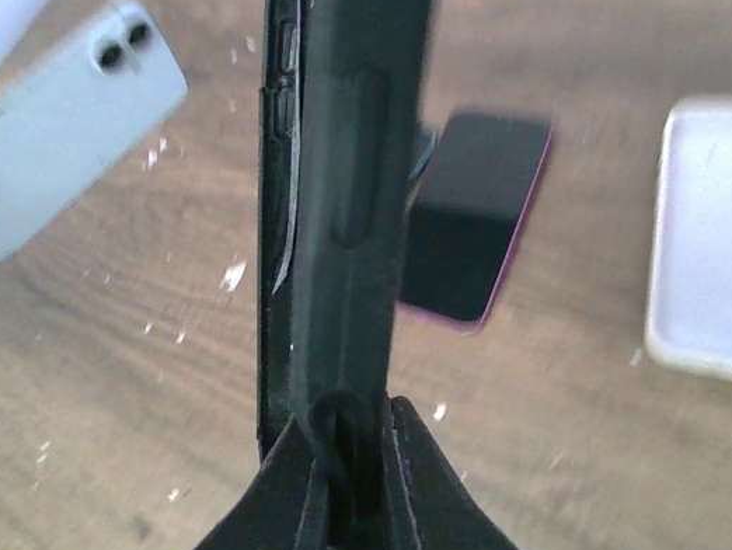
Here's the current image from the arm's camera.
Question: how wide the magenta-edged phone is?
1. 0.04m 2. 0.07m
Answer: 2

Question: Which is the more distant of the magenta-edged phone and the white case near 721,317?
1. the magenta-edged phone 2. the white case
Answer: 1

Question: How much is the distance from the magenta-edged phone near 478,187 to the white case near 721,317?
1. 0.15m 2. 0.25m
Answer: 1

